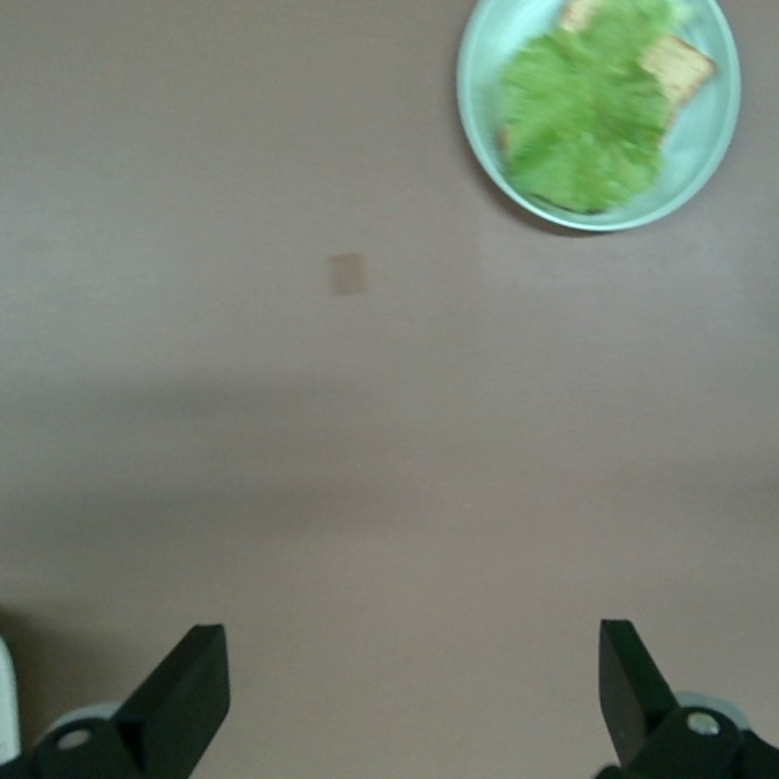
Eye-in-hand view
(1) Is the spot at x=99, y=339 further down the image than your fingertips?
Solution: no
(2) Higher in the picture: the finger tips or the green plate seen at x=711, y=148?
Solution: the green plate seen at x=711, y=148
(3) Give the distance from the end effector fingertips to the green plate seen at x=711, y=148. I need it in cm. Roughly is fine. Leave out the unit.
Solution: 42
